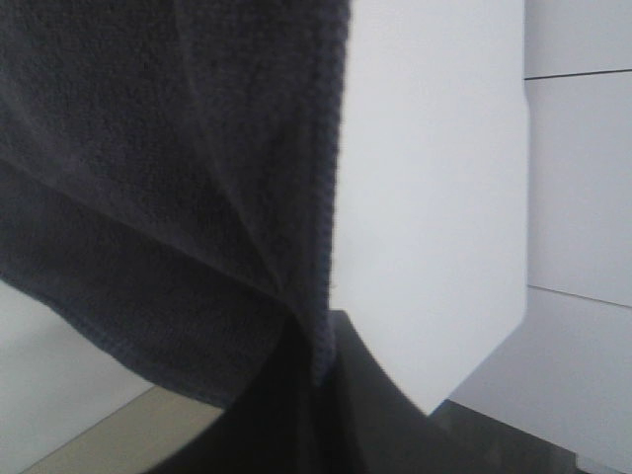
| the point at (568, 355) distance from lens (centimetres) | 85.5 |
| the point at (336, 396)/the point at (579, 316) farther from lens | point at (579, 316) |
| the point at (508, 403) distance to camera (centimetres) | 100.0 |
| distance camera to the point at (601, 171) (centimetres) | 68.0 |
